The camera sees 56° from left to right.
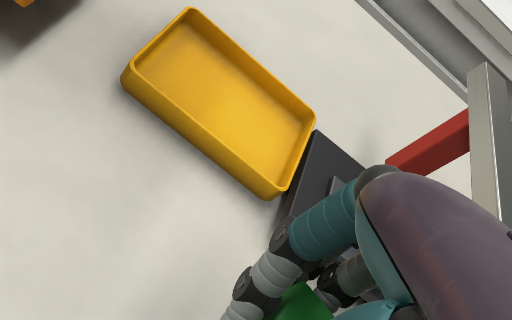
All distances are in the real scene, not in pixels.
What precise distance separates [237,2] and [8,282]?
0.35 metres

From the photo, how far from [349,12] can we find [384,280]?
0.59 meters

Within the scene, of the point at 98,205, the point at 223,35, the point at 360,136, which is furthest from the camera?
the point at 360,136

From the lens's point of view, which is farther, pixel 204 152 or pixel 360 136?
pixel 360 136

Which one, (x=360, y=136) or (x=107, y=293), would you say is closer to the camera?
(x=107, y=293)

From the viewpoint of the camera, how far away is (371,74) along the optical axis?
59.4cm

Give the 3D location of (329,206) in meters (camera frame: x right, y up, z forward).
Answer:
(0.023, -0.015, 0.153)

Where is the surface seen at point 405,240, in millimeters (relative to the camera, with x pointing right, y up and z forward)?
(33, -18, 106)

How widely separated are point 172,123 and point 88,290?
0.14 m

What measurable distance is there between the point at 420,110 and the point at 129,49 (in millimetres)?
399

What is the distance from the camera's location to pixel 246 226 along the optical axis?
0.36 m

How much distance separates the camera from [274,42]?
502 millimetres

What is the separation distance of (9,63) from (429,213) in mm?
291

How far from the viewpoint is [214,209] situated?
349 mm

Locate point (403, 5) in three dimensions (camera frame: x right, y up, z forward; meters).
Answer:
(0.232, 0.243, 0.758)

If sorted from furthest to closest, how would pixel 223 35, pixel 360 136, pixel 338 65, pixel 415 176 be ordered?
pixel 338 65 → pixel 360 136 → pixel 223 35 → pixel 415 176

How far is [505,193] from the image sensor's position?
0.925ft

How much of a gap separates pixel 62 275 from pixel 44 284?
10 mm

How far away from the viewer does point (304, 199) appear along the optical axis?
375 mm

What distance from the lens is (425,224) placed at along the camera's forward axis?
106 mm

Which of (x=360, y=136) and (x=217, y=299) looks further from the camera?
(x=360, y=136)

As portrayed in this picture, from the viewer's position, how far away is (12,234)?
26.1 centimetres

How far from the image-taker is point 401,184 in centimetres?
12.5
